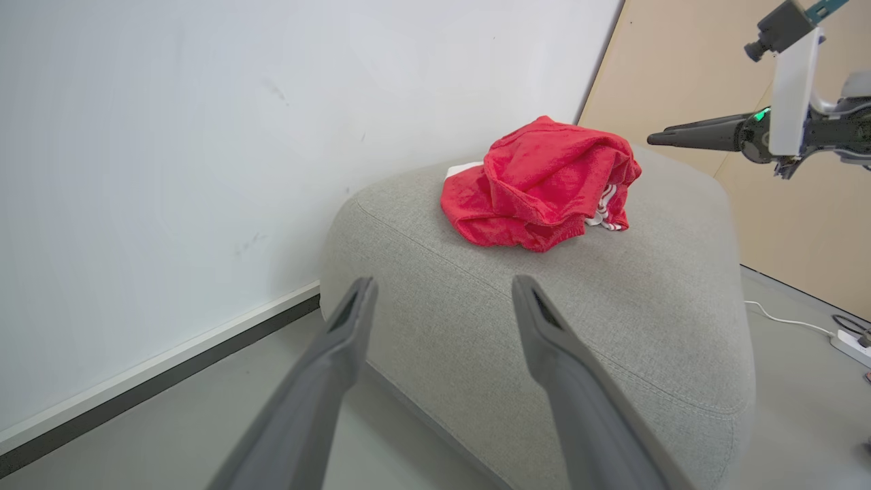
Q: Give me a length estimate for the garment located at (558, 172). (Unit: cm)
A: Approx. 21.7 centimeters
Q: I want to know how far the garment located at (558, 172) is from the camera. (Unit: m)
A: Approx. 0.367 meters
